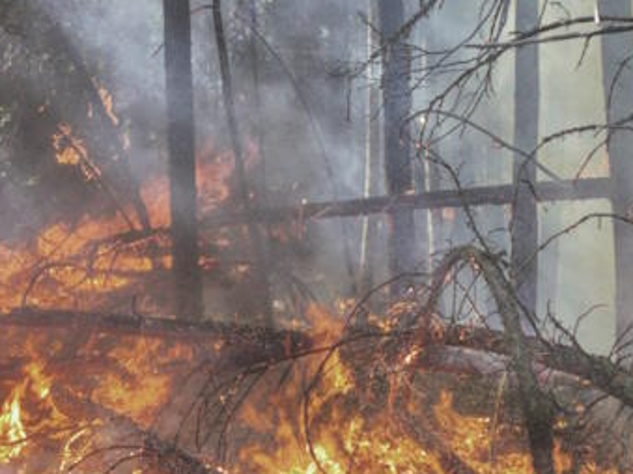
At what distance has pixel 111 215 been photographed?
50.5 feet

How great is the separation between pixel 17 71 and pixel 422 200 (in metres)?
7.04

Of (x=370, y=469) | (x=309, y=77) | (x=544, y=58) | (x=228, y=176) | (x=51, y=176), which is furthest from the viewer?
(x=544, y=58)

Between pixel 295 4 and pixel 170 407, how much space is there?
18090 millimetres

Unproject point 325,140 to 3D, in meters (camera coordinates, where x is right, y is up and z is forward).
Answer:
(0.15, 2.36, 23.67)

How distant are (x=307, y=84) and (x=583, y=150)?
35.8 ft

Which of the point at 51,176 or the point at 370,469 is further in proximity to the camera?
the point at 51,176

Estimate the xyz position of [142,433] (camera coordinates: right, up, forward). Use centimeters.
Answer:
(-120, -136, 627)

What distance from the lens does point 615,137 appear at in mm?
12666

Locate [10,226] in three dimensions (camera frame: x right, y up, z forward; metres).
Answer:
(-5.21, 0.19, 15.36)

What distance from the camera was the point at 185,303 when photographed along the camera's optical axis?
1044 centimetres

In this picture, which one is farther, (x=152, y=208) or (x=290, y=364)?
(x=152, y=208)

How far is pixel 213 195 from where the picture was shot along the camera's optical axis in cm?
1889

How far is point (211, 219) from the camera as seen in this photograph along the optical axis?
12.3 meters

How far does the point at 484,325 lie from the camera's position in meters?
6.52

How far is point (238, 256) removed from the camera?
13841mm

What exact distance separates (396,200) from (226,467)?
6244 millimetres

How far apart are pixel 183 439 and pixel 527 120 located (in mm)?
12135

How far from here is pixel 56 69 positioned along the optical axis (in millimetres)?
15355

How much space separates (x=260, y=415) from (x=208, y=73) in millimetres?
15037

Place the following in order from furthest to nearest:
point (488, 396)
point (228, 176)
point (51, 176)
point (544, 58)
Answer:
point (544, 58), point (228, 176), point (51, 176), point (488, 396)

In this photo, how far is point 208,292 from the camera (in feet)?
42.2

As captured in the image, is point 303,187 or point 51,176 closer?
point 51,176
